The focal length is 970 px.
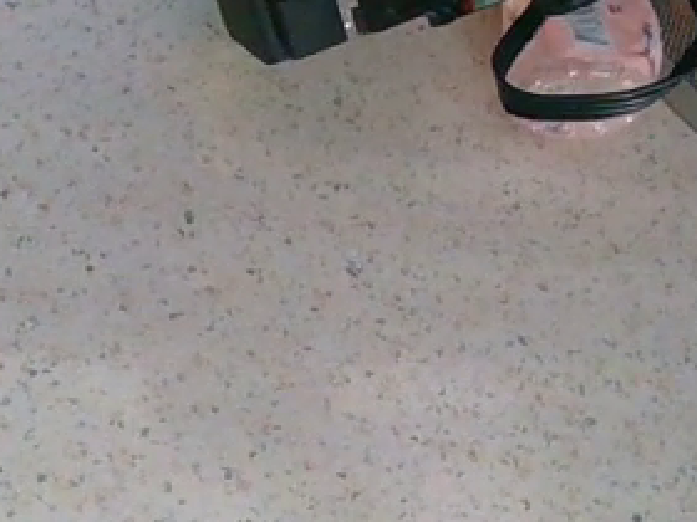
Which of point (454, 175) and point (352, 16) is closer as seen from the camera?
point (352, 16)

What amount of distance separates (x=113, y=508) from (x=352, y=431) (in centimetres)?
8.5

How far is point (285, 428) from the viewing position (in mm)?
330

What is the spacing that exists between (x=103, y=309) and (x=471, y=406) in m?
0.137

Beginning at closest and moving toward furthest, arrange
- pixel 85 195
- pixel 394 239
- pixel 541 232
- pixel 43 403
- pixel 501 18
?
pixel 43 403
pixel 85 195
pixel 394 239
pixel 541 232
pixel 501 18

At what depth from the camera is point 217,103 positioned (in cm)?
36.7

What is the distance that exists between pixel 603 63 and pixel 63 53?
8.11 inches

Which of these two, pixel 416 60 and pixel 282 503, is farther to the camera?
pixel 416 60

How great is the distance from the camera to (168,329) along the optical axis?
0.327m

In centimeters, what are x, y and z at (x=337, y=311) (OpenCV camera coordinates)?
(-0.5, 1.8, 35.5)

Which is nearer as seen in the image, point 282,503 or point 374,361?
point 282,503

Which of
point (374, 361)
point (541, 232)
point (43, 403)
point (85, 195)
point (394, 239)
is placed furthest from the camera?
point (541, 232)

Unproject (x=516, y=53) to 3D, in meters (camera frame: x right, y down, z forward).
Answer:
(0.062, -0.077, 0.356)

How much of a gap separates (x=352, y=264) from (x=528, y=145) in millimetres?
108

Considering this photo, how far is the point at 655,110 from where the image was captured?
0.462 meters

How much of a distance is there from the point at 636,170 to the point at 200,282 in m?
0.213

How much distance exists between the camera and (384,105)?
39.9cm

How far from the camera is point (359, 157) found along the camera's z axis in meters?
0.384

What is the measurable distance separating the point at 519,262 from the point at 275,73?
12.3 cm

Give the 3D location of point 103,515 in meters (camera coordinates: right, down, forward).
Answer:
(-0.074, 0.076, 0.297)

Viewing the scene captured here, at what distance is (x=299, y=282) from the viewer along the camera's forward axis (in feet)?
1.159

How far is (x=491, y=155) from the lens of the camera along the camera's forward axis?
1.350ft

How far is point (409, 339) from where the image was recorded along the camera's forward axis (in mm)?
363
